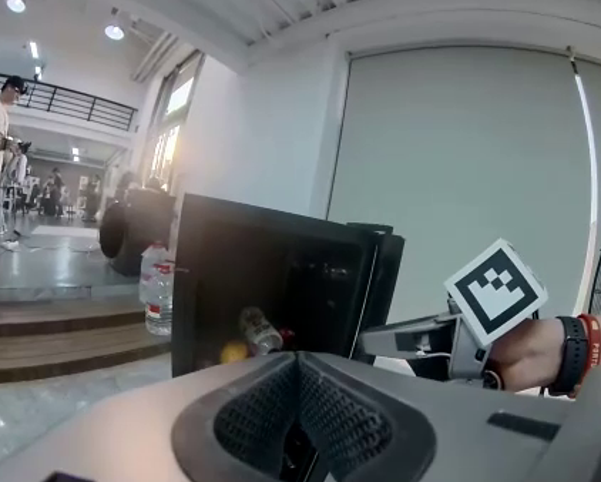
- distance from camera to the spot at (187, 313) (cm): 32
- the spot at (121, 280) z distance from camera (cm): 169
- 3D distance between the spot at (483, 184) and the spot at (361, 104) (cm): 113
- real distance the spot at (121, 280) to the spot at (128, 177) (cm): 379
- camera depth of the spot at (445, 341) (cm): 18
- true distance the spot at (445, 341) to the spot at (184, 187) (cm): 324
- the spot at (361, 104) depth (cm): 162
